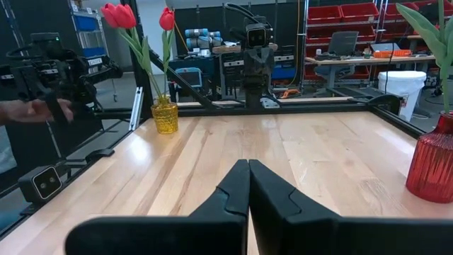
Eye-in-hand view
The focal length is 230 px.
Measured horizontally, which is nearer the left border of the photo: the green leaf at (428, 32) or the yellow vase at (164, 109)? -> the yellow vase
In an unmirrored copy of the camera image, which side of the green leaf at (428, 32) would the yellow vase at (164, 109) appear on: right or left? -> left
In a depth image where larger numbers mean farther from the camera, which would have the smaller value, the yellow vase at (164, 109) or the green leaf at (428, 32)? -> the green leaf
With col = int(2 * x / width), which index would the red flower at (118, 14) get, column 0 or column 1? -> column 0
